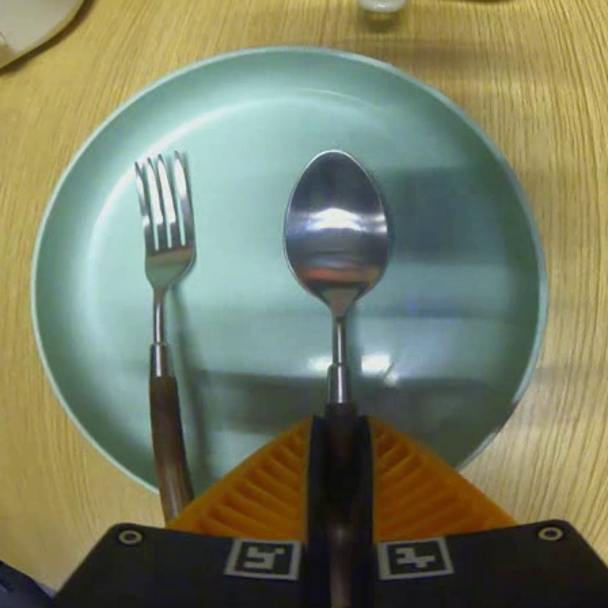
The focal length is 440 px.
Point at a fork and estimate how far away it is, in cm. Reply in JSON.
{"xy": [164, 194], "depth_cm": 18.7}
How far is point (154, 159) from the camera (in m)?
0.189
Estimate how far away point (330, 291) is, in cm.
16.6
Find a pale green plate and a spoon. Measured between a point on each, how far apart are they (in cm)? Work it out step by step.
Pale green plate: pixel (268, 106), depth ≈ 19.0 cm
Spoon: pixel (334, 221), depth ≈ 16.9 cm
Offset across the image ≈ 6.9 cm
Depth offset = 19.0 - 16.9 = 2.1 cm
Total distance = sqrt(offset across the image^2 + depth offset^2) = sqrt(6.9^2 + 2.1^2) = 7.2 cm
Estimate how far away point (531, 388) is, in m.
0.164
